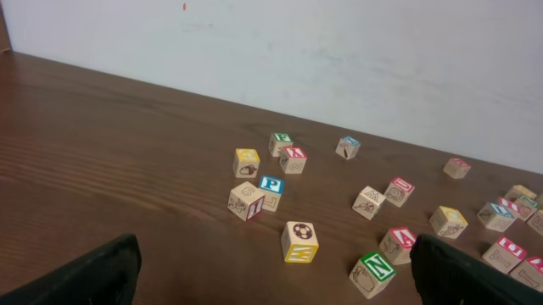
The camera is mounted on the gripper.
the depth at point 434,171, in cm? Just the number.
55.0
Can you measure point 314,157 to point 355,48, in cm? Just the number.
23.9
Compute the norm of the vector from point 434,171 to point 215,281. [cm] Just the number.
48.7
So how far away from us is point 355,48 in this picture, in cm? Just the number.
54.3
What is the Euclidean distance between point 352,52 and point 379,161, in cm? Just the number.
22.1
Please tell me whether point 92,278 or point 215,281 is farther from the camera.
point 215,281
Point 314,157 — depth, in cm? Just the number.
48.7
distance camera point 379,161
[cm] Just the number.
53.3
